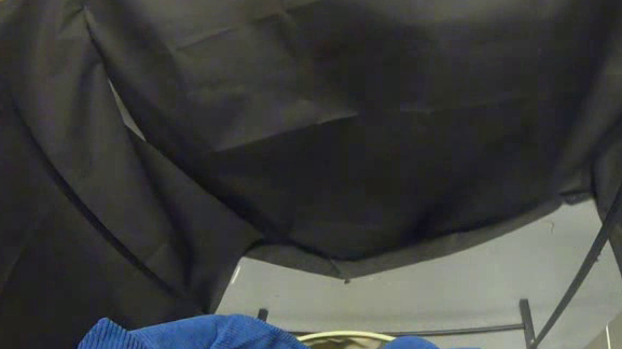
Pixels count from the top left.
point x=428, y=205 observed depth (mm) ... 1029
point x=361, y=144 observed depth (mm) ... 921
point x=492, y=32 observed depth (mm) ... 675
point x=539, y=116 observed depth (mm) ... 787
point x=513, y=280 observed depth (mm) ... 900
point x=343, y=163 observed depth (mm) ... 964
